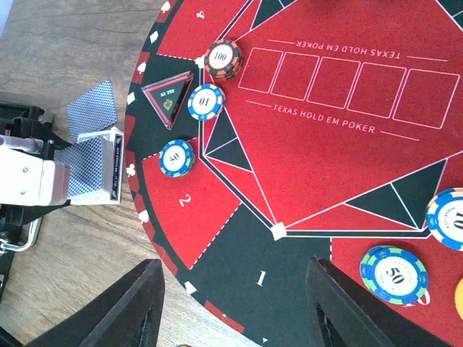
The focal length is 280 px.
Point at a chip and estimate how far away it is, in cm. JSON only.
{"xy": [177, 157], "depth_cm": 29.8}
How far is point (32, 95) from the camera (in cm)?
45.0
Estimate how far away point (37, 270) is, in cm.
38.0
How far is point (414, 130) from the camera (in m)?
0.23
